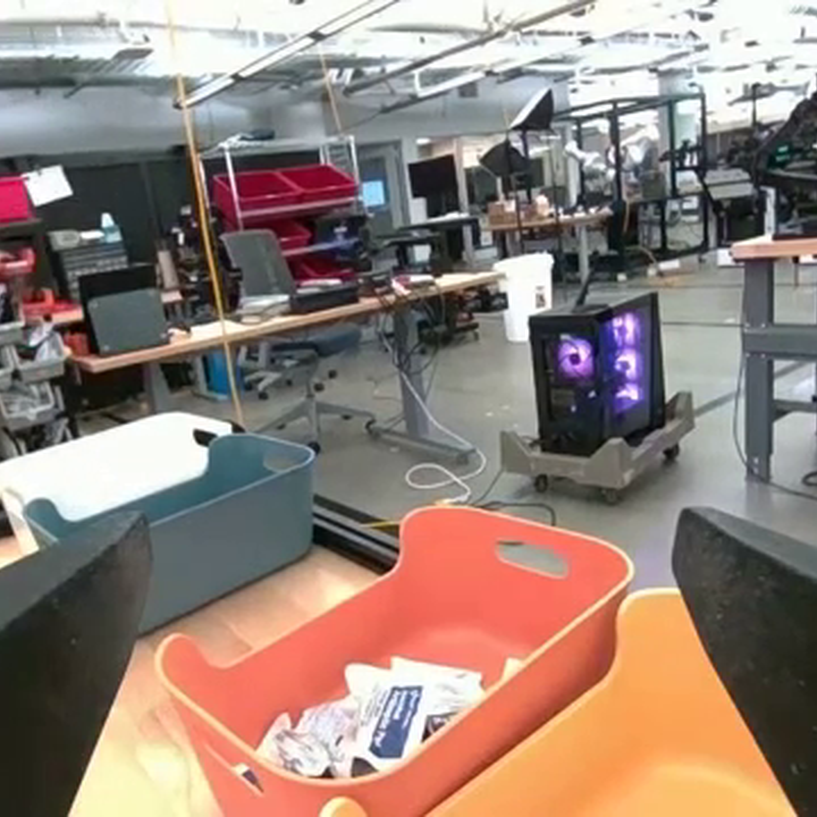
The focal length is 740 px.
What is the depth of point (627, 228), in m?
4.788
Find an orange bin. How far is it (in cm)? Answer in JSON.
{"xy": [468, 611], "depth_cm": 43.6}
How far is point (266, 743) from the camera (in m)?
0.361
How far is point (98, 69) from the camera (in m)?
4.610
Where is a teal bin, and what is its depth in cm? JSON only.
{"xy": [232, 518], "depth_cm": 52.3}
